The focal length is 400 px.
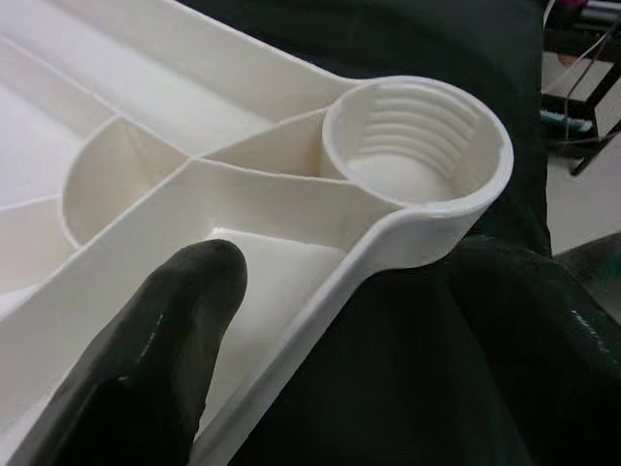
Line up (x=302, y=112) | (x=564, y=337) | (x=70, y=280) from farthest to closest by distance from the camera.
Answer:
1. (x=302, y=112)
2. (x=70, y=280)
3. (x=564, y=337)

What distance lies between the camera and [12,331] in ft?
0.274

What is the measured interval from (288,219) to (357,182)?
0.029 metres

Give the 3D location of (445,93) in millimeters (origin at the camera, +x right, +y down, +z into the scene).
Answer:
(44, -46, 132)

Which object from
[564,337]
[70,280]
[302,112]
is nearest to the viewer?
[564,337]

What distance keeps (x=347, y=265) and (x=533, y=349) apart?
0.043m

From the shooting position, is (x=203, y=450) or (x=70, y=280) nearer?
(x=203, y=450)

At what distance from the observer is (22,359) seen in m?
0.087

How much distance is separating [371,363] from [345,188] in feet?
0.164

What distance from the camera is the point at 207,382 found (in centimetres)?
7.3

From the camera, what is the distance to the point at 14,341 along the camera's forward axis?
8.4 centimetres

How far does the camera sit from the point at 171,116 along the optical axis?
0.555 ft

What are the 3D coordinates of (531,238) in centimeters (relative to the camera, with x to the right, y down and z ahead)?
(7.8, 0.3, 14.1)

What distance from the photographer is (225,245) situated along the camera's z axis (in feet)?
0.290

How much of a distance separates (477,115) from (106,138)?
123mm

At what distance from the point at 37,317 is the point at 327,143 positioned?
0.089m

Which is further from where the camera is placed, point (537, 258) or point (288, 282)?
point (288, 282)

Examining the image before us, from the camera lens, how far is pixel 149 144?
0.434 feet

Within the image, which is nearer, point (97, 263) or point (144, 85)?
point (97, 263)

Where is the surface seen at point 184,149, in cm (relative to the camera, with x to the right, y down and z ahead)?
(-4.7, -3.0, 14.5)

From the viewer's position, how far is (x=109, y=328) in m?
0.060

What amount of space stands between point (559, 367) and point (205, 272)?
0.202ft

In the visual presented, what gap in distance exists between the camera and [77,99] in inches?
6.00
